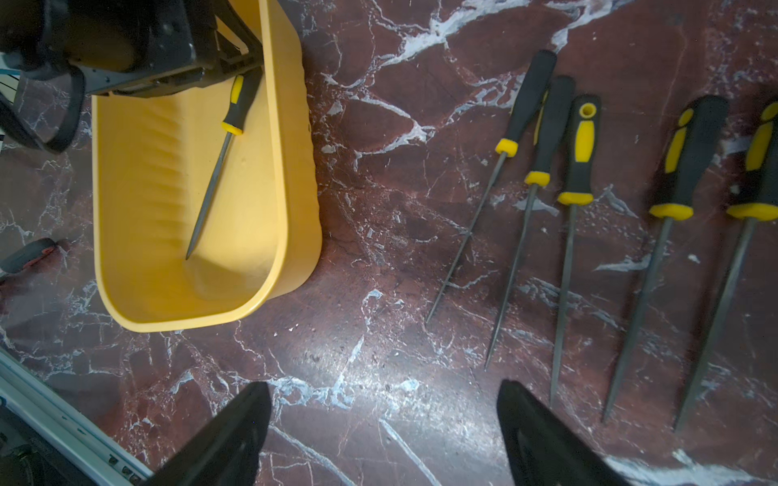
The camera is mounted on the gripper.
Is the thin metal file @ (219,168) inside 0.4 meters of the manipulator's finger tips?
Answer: yes
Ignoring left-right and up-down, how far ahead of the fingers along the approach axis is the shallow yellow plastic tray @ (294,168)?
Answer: 111 millimeters
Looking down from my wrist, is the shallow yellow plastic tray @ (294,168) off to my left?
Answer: yes
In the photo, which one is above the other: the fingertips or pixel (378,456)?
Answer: the fingertips
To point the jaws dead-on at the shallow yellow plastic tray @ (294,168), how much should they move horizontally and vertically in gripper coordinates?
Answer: left: 58 millimeters, up: 48 millimeters
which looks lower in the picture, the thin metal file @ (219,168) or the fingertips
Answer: the fingertips
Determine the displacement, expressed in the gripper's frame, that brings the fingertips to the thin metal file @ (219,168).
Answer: left: 151 millimeters, up: 31 millimeters, forward: 186 millimeters
